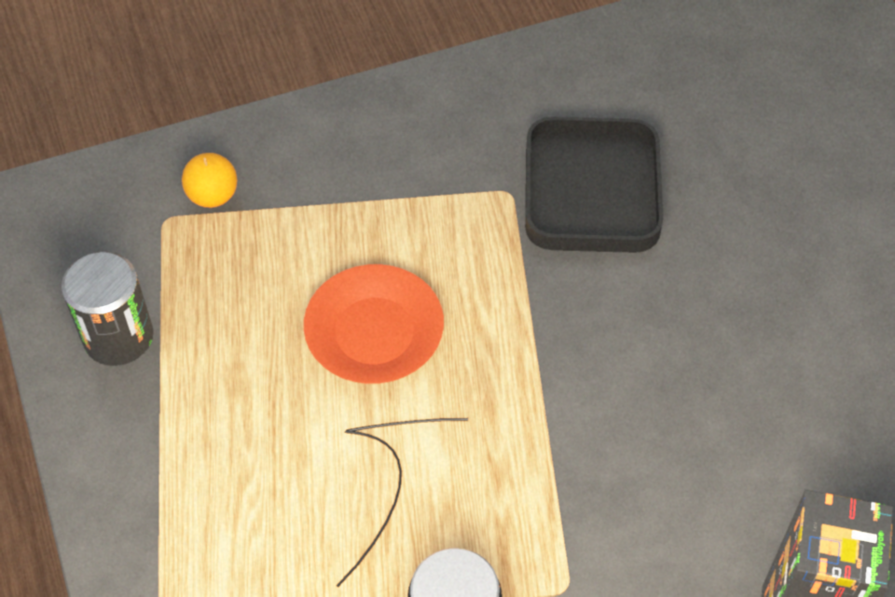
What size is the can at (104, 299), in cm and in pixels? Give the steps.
Real size ≈ 12.4 cm
Opposite edges: (89, 253), (126, 363)
Size in the image = √((126 - 89)² + (363 - 253)²) = 116 px
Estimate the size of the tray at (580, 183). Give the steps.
Real size ≈ 15.0 cm
Opposite edges: (526, 183), (661, 185)
Size in the image = √((661 - 526)² + (185 - 183)²) = 135 px
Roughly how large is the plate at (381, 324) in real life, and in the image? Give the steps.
Real size ≈ 14.5 cm
Opposite edges: (304, 324), (443, 324)
Size in the image = 443 - 304 = 139 px
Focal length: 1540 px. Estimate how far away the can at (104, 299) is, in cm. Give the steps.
Distance = focal length × real size / size in the image = 1540 × 12.4 / 116 = 164.6 cm
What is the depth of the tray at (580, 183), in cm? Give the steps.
Distance = focal length × real size / size in the image = 1540 × 15.0 / 135 = 171.1 cm
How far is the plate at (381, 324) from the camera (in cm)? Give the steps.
Distance = focal length × real size / size in the image = 1540 × 14.5 / 139 = 160.6 cm
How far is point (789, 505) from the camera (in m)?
1.51
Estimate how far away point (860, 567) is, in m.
1.25
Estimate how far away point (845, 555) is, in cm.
125.1
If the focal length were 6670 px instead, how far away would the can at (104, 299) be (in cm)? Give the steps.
Distance = focal length × real size / size in the image = 6670 × 12.4 / 116 = 713.0 cm
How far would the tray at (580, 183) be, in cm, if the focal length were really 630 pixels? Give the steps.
Distance = focal length × real size / size in the image = 630 × 15.0 / 135 = 70.0 cm
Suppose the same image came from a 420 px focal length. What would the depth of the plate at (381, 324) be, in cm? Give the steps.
Distance = focal length × real size / size in the image = 420 × 14.5 / 139 = 43.8 cm
